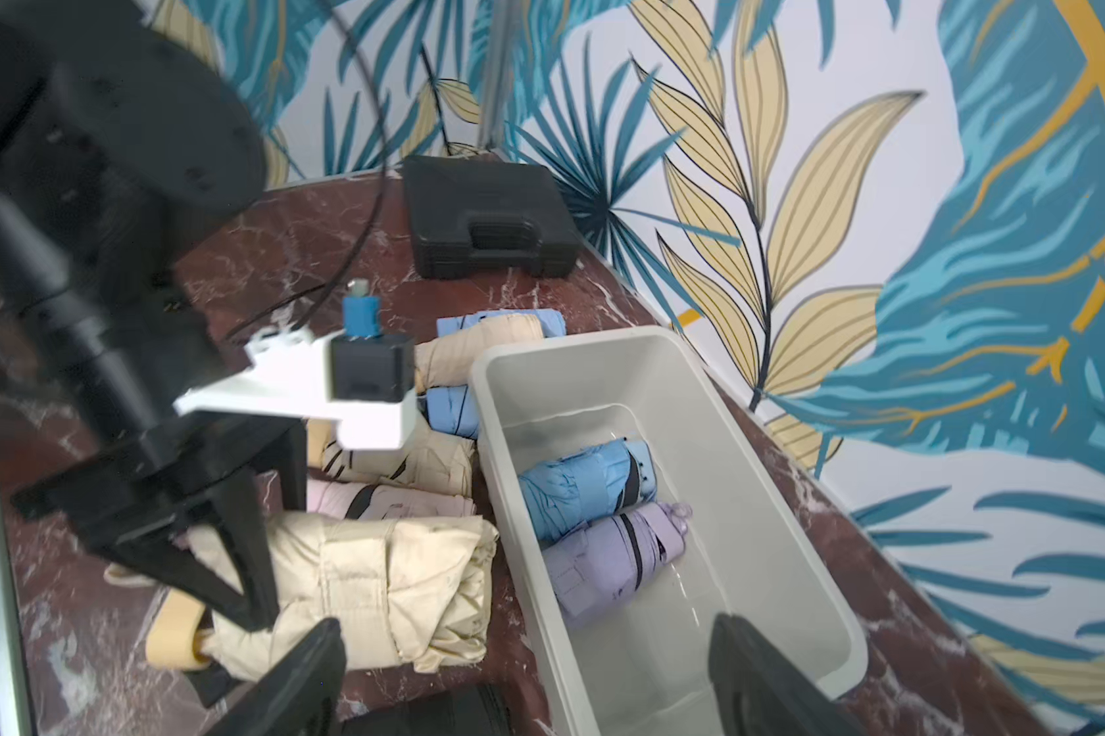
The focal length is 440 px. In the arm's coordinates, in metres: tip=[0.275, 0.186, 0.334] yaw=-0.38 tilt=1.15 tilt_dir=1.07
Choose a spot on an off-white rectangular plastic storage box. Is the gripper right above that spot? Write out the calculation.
Off-white rectangular plastic storage box: at (565, 393)
Spot straight below the gripper: (425, 723)
Gap right in the picture ≈ 0.095 m
Gap up in the picture ≈ 0.252 m
Picture right, in the arm's axes = (cos(yaw), sin(yaw)) = (cos(-0.38), sin(-0.38)) = (0.929, -0.371)
Picture up, in the arm's axes = (-sin(yaw), cos(yaw)) = (0.371, 0.929)
Move = gap right × picture right + gap up × picture up = 0.095 × (0.929, -0.371) + 0.252 × (0.371, 0.929) = (0.182, 0.199) m
New position = tip + move = (0.275, 0.186) + (0.182, 0.199) = (0.457, 0.385) m
Distance to move = √(0.182² + 0.199²) = 0.270 m
Lined up (within 0.02 m)? 0.270 ≥ 0.02, so no
